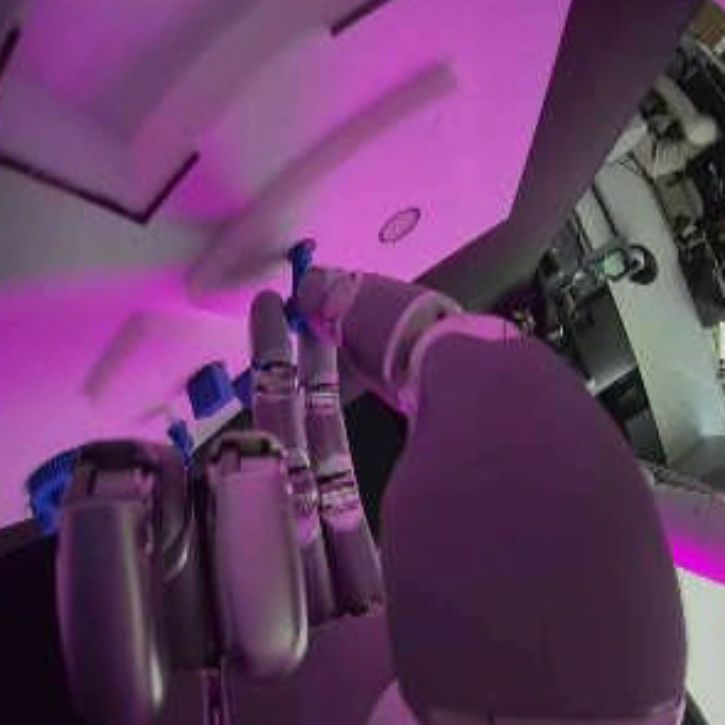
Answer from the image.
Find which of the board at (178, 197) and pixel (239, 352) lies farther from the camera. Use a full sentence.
Looking at the board at (178, 197) and pixel (239, 352), the one further back is pixel (239, 352).
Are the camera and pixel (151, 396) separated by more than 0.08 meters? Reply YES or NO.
YES
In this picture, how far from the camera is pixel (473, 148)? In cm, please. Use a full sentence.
Relative to the camera, pixel (473, 148) sits at a depth of 13 centimeters.
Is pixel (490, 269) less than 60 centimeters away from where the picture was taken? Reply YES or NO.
YES
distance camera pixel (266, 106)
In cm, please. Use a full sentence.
From where the picture was taken, pixel (266, 106) is about 7 centimeters away.
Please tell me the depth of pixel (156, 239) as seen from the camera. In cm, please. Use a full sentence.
Looking through the camera, pixel (156, 239) is about 9 centimeters away.
